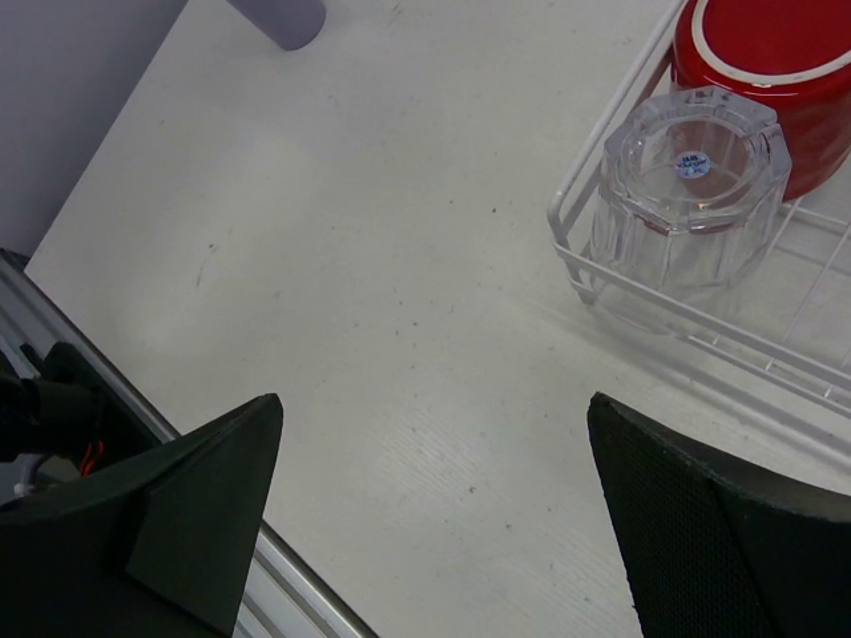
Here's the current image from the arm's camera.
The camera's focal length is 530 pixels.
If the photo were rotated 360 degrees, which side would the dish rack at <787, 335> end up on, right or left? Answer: Right.
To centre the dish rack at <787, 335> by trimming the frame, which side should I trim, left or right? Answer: Left.
